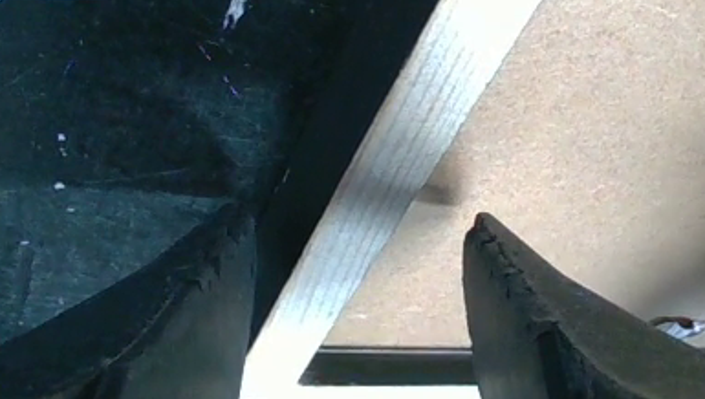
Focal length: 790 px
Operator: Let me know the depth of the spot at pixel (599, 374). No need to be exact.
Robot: Maybe 0.07 metres.
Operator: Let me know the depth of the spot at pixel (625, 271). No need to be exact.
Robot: Maybe 0.19 metres.
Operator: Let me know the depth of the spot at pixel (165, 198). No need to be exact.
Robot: Maybe 0.15 metres.
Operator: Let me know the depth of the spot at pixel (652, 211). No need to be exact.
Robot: Maybe 0.17 metres.
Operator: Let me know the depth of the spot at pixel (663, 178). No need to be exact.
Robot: Maybe 0.17 metres.
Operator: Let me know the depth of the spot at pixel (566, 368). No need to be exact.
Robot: Maybe 0.08 metres.
